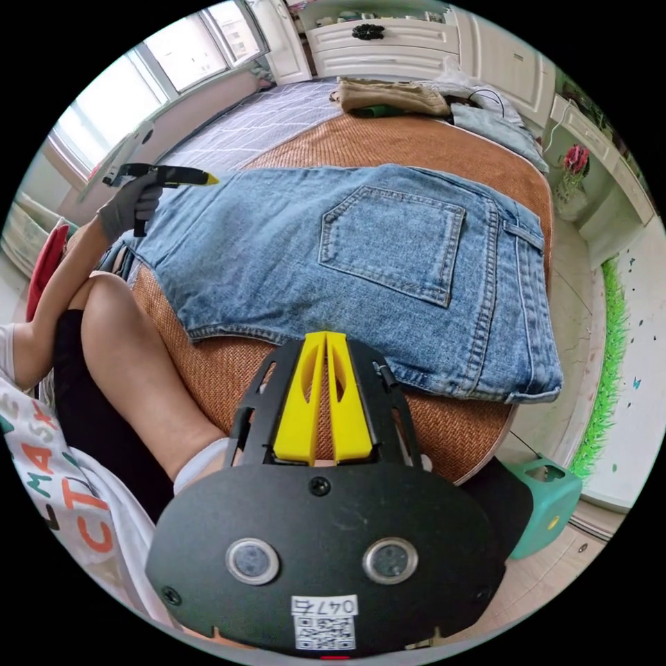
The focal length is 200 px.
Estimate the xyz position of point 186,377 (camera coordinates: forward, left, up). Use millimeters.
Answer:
(217, 201, -50)

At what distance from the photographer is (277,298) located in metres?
0.21

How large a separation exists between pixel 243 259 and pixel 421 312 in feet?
0.77

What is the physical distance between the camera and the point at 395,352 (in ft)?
0.57

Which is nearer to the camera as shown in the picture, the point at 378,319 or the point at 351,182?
the point at 378,319

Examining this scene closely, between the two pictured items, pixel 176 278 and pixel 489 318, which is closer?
pixel 489 318

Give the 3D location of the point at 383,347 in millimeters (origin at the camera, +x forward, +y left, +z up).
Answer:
(177, -45, -7)

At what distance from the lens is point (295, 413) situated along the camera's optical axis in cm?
7.1

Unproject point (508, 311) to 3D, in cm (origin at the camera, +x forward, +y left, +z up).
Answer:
(15.5, -18.0, 3.0)

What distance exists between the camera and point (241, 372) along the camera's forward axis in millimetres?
203

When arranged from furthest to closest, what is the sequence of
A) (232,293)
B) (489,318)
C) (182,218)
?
(182,218) → (232,293) → (489,318)

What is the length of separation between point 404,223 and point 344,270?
10.1 cm

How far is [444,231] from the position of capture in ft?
0.64

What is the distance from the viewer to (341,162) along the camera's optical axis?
0.30 meters

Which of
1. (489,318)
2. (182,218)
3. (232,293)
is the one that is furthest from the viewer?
(182,218)

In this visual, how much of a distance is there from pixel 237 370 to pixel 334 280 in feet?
0.48

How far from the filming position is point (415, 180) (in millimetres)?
213

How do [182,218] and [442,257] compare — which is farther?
[182,218]

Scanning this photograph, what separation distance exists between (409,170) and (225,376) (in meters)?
0.38

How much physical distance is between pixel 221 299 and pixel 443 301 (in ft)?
0.84

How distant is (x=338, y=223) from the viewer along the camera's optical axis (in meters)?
0.23

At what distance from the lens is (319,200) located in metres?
0.25

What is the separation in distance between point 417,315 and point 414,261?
0.209 feet
